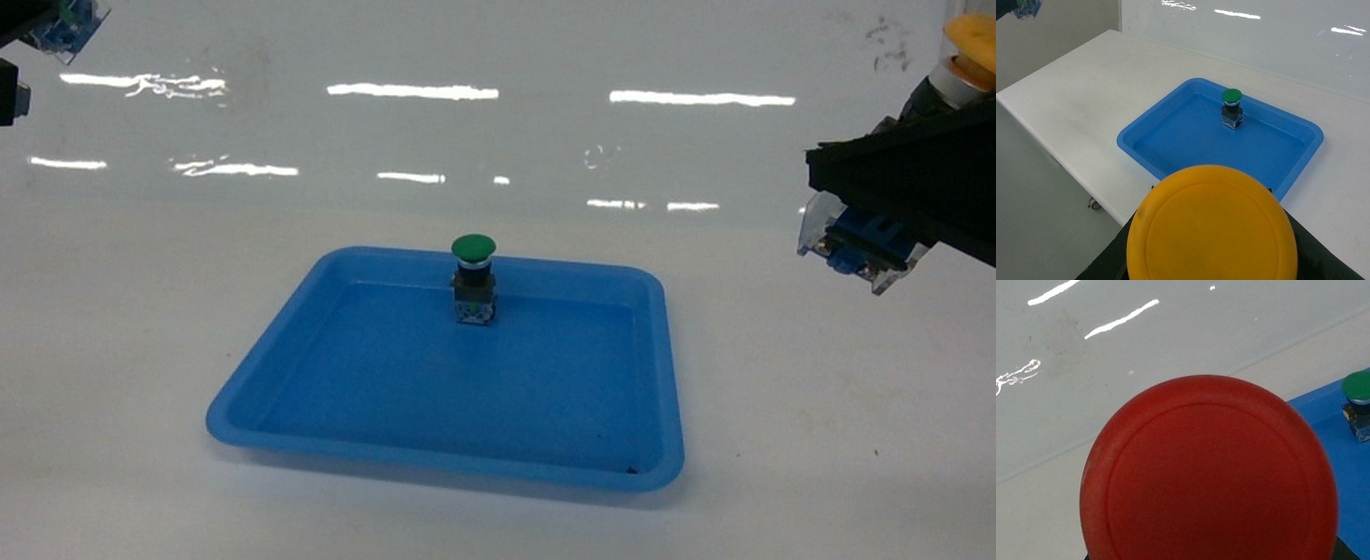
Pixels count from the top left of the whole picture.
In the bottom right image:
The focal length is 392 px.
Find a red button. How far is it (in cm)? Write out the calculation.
Location: (1208, 493)
Endpoints: (1079, 496), (1337, 496)
Size in pixels = 1337 - 1079 = 258 px
Real size: about 4.3 cm
Distance from the camera = focal length * real size / size in pixels = 392 * 4.3 / 258 = 6.5 cm
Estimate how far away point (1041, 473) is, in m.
0.632
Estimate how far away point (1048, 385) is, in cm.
62.8
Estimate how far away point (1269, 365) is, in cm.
58.5
